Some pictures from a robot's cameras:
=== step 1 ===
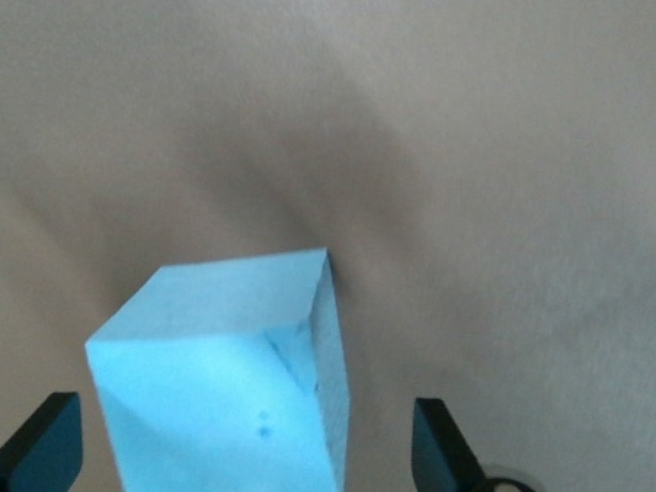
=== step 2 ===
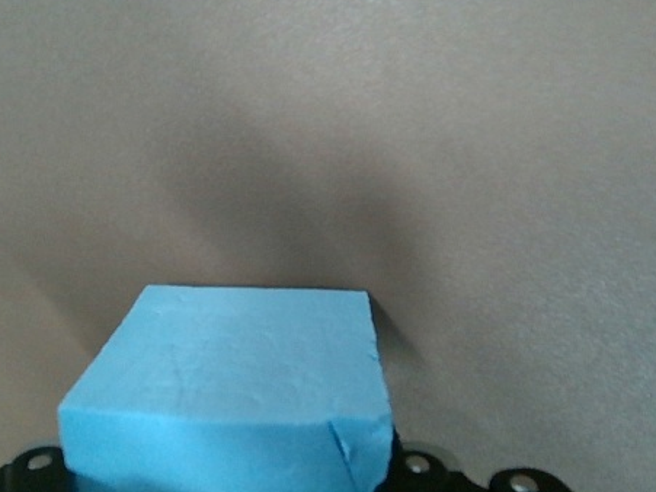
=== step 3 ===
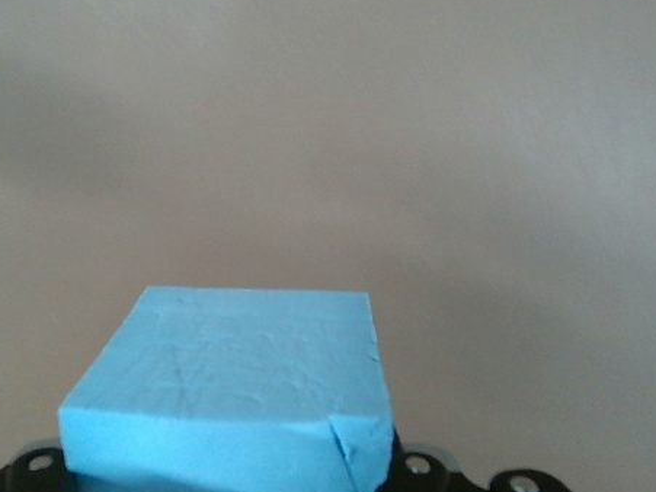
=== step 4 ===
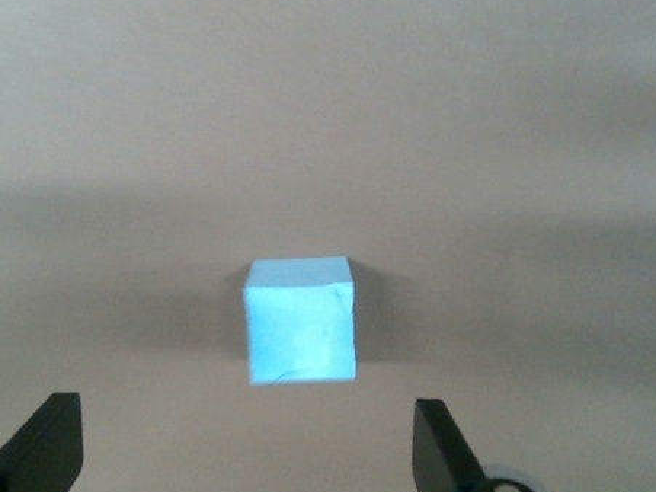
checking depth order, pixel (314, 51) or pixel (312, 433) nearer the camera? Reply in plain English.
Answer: Pixel (314, 51) is closer to the camera.
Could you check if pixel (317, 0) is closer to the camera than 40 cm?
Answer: yes
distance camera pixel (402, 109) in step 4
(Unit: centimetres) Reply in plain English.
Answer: It's about 34.9 cm away.
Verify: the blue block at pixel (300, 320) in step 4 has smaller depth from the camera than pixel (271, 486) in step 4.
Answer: yes
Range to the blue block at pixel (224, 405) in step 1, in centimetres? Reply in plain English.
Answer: 14.6 cm or so.
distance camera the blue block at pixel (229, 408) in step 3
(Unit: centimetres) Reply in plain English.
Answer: It's roughly 10.5 cm from the lens.
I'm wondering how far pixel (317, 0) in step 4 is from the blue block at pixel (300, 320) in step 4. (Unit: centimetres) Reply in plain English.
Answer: About 18.9 cm.
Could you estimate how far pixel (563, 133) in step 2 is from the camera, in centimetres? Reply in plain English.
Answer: Pixel (563, 133) in step 2 sits about 14.4 cm away.
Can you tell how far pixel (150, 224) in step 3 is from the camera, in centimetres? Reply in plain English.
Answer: Estimated at 39.1 cm.
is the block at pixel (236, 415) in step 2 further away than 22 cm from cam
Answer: no
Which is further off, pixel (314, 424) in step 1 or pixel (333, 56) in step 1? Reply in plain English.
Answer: Pixel (333, 56) in step 1 is the farther one.
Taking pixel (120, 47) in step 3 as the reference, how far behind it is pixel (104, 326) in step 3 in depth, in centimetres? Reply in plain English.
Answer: 6.2 cm more distance.
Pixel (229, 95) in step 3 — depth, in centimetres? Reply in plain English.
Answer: Depth: 36.5 cm.
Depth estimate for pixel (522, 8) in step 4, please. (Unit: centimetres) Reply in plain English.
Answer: Approximately 33.7 cm.
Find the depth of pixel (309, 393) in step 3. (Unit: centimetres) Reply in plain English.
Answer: I'd estimate 11.1 cm.
